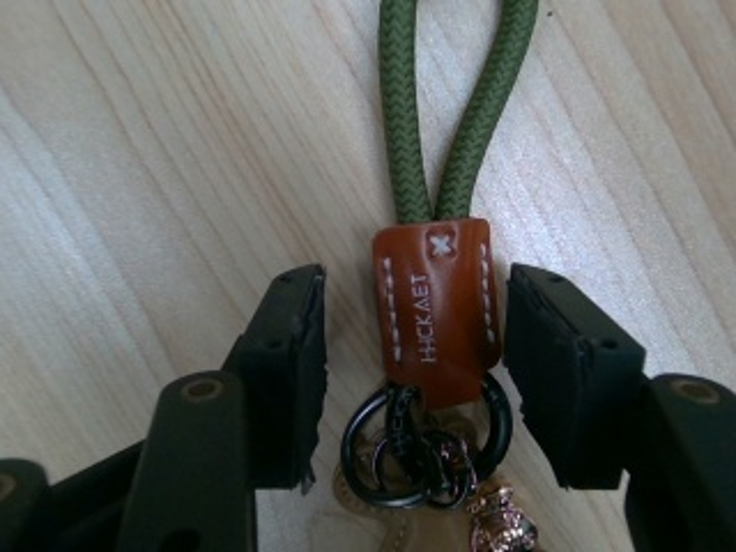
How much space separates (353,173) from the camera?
110mm

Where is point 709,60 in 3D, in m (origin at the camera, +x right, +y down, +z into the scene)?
(0.074, -0.046, 0.106)

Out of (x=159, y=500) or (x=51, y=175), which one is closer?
(x=159, y=500)

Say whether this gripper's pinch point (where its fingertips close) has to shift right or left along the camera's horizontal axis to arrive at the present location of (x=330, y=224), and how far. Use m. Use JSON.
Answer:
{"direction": "left", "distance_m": 0.019}

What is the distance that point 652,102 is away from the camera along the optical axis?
0.11 m

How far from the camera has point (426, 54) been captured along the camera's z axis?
0.11m

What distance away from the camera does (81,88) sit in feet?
0.36

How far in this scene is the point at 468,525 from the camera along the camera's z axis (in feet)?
0.36

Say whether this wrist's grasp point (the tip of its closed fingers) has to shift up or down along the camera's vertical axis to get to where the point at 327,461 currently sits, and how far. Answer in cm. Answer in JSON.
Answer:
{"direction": "down", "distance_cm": 3.7}

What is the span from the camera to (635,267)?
111 millimetres

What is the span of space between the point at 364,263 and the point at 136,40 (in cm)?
6.9

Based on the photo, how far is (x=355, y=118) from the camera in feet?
0.36

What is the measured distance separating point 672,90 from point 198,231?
10.8 centimetres

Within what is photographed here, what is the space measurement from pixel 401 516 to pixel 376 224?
67mm

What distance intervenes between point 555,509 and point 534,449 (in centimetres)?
1.6

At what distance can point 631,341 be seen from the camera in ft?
0.23

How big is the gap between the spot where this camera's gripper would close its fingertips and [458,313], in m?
0.01

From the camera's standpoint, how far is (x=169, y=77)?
0.11 metres

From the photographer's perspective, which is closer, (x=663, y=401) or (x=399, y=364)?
(x=663, y=401)

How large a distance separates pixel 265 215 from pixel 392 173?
30 mm

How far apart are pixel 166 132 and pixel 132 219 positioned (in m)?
0.02

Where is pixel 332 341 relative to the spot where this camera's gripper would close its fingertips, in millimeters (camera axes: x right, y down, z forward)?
(-18, 8, 2)

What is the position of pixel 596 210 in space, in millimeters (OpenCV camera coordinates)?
(51, -15, 110)

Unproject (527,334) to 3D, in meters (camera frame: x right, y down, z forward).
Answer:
(0.027, 0.010, 0.084)
